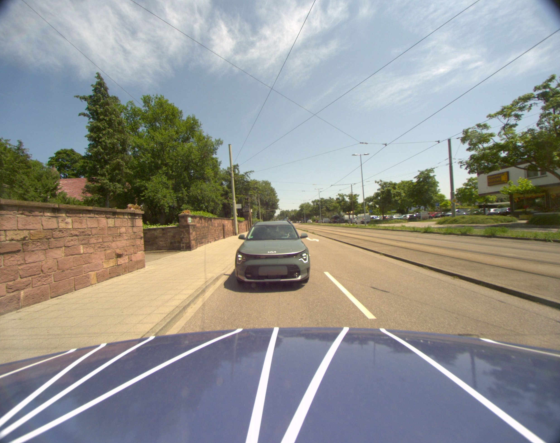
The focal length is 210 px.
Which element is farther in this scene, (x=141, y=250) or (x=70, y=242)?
(x=141, y=250)

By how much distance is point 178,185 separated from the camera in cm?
2603

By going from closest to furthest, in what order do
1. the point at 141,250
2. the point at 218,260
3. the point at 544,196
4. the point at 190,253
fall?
1. the point at 141,250
2. the point at 218,260
3. the point at 190,253
4. the point at 544,196

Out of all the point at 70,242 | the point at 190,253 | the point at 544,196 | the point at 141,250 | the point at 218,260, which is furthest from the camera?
the point at 544,196

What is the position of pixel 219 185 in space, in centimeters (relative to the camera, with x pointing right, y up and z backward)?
(-1089, 644, -3698)

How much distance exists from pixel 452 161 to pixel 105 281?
34.1 m

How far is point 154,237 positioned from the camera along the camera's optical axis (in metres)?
11.8

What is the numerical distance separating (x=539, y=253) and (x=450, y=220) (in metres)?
21.6

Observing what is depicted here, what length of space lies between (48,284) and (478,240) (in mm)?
16886

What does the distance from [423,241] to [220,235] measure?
49.0 ft

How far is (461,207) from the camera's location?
58.8 m

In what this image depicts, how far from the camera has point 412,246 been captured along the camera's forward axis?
10.9 m

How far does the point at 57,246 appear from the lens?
14.2ft

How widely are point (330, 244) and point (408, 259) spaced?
686cm

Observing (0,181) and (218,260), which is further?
(0,181)

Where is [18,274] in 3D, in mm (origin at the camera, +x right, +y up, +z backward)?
(-4709, -961, -3617)

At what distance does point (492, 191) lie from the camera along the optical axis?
27.8m

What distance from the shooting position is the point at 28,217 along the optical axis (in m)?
3.83

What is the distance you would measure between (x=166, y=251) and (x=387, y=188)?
128 ft

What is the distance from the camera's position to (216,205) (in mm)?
35151

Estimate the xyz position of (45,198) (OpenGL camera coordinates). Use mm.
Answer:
(-20582, 2015, -17790)

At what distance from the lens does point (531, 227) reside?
16365mm

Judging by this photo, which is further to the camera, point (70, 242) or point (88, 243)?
point (88, 243)
